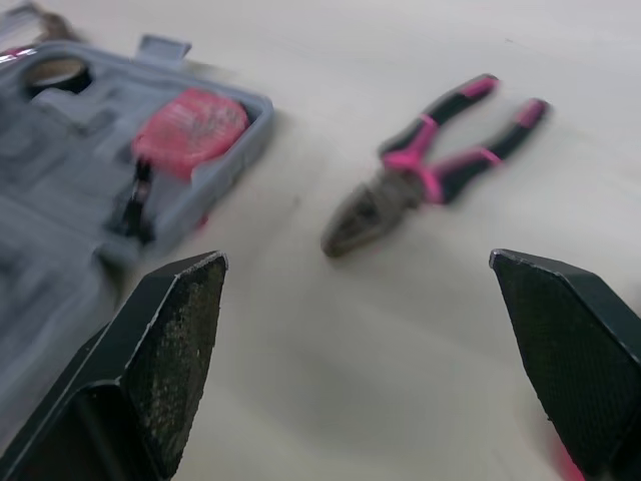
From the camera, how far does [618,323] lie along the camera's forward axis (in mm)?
61

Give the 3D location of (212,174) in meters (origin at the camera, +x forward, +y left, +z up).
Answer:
(0.201, 0.055, 0.033)

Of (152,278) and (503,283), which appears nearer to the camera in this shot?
(152,278)

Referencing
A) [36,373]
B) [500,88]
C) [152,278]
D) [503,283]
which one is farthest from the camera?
[500,88]

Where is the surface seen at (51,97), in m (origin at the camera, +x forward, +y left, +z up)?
(0.257, 0.177, 0.094)

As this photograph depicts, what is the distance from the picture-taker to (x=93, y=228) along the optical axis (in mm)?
190

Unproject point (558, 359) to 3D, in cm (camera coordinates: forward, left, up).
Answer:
(7.2, -4.4, -2.2)

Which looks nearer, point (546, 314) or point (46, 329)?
point (546, 314)

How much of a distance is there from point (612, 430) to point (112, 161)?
243mm

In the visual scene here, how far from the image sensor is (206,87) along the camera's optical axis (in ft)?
0.824

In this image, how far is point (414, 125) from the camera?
0.752 ft

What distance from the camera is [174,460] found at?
6.7cm

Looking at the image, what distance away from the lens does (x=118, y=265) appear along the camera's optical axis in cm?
17.5

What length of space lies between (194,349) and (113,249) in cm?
12.6

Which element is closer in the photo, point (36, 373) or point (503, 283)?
point (503, 283)

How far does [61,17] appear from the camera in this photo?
341mm

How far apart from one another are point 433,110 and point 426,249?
0.096m

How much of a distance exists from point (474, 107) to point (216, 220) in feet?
0.554

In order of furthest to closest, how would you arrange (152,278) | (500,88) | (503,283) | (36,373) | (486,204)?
(500,88)
(486,204)
(36,373)
(503,283)
(152,278)

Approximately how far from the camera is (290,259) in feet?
0.607

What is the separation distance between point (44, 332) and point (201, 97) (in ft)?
0.488

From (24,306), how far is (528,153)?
0.257m

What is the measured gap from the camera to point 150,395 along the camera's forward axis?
0.195 ft
